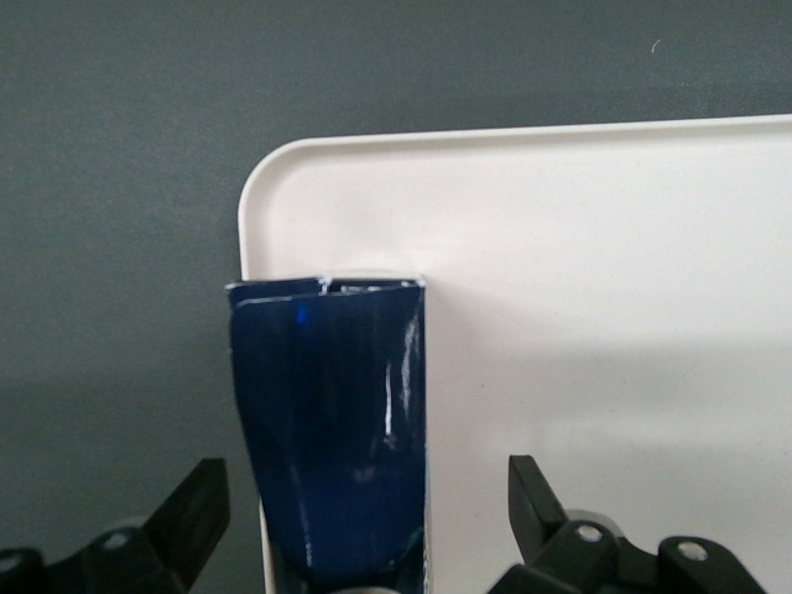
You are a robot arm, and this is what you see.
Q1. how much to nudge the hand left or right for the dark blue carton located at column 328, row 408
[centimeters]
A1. The left/right displacement of the dark blue carton located at column 328, row 408 relative to the tool tip is 1.1 cm left.

